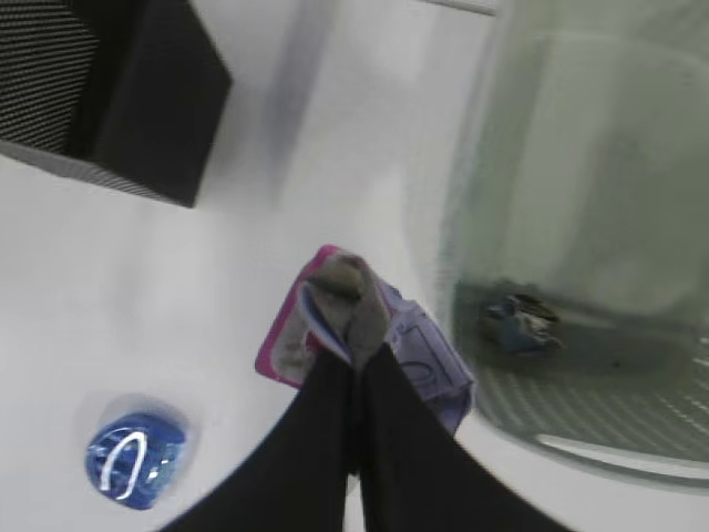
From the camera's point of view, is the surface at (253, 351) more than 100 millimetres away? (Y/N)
Y.

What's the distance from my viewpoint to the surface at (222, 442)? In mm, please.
That's 267 millimetres.

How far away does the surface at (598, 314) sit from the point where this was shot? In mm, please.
I'd estimate 268 millimetres.

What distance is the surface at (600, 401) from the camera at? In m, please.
It's about 0.25 metres away.

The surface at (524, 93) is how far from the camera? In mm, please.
It's about 278 millimetres away.

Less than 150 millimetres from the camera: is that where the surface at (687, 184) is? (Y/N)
N.

